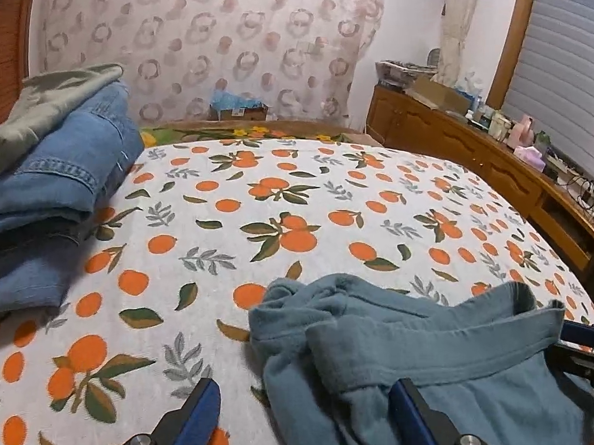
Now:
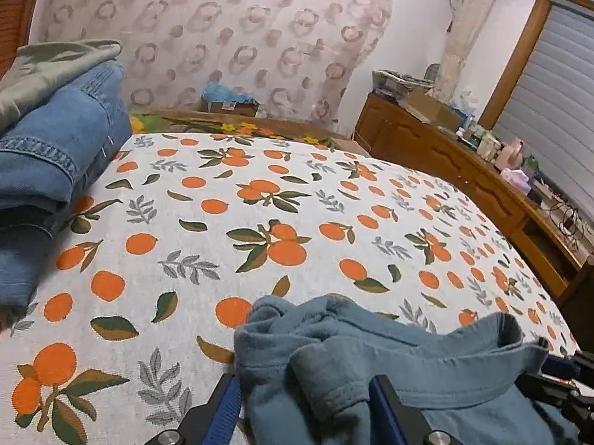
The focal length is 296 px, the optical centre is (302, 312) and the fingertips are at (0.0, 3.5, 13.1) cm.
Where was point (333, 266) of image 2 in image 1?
[343, 249]
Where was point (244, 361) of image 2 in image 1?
[258, 335]
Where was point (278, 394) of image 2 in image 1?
[291, 363]
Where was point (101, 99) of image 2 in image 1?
[111, 119]
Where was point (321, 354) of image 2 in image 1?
[332, 333]
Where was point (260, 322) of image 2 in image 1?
[273, 301]
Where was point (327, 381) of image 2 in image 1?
[338, 360]
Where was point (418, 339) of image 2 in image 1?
[429, 311]
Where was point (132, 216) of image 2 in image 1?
[152, 220]
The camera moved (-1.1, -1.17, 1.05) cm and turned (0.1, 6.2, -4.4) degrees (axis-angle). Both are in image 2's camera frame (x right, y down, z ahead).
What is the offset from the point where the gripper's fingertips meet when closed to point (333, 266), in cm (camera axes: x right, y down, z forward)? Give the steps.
Match in image 1: (343, 249)
Lens distortion: small
With the camera's turn undone = (343, 249) rotated by (-0.1, -6.2, 4.4) degrees = (315, 252)
Disparity in x = 315 − 333 = -18 px
Pixels from centre = 315 − 302 = 13 px
Depth = (focal length × move right − pixels from centre × move ahead) ÷ disparity = (296 × (-1.1) − 13 × 1.05) ÷ (-18) = (-325.6 − 13.65) ÷ (-18) = -339.25 ÷ (-18) = 18.8 cm
Right of the camera = (x − centre x) × depth ÷ focal length = (333 − 302) × 18.8 ÷ 296 = 2.0 cm
Down from the camera = (y − centre y) × depth ÷ focal length = (266 − 312) × 18.8 ÷ 296 = -2.9 cm
Offset = (right, down, depth) − fingertips = (2.0, -2.9, 18.8) − (0.0, 3.5, 13.1) = (2.0, -6.4, 5.7) cm
Between the fingers? no
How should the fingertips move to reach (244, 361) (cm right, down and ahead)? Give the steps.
Match in image 1: (258, 335)
Lens distortion: small
With the camera's turn undone = (258, 335) rotated by (-0.1, -6.2, 4.4) degrees = (223, 331)
Disparity in y = 331 − 361 = -30 px
Pixels from centre = 331 − 312 = 19 px
Depth = (focal length × move down − pixels from centre × move ahead) ÷ disparity = (296 × (-1.17) − 19 × 1.05) ÷ (-30) = (-346.32 − 19.95) ÷ (-30) = -366.27 ÷ (-30) = 12.2 cm
Right of the camera = (x − centre x) × depth ÷ focal length = (244 − 302) × 12.2 ÷ 296 = -2.4 cm
Down from the camera = (y − centre y) × depth ÷ focal length = (361 − 312) × 12.2 ÷ 296 = 2.0 cm
Offset = (right, down, depth) − fingertips = (-2.4, 2.0, 12.2) − (0.0, 3.5, 13.1) = (-2.4, -1.5, -0.9) cm
Between the fingers? maybe
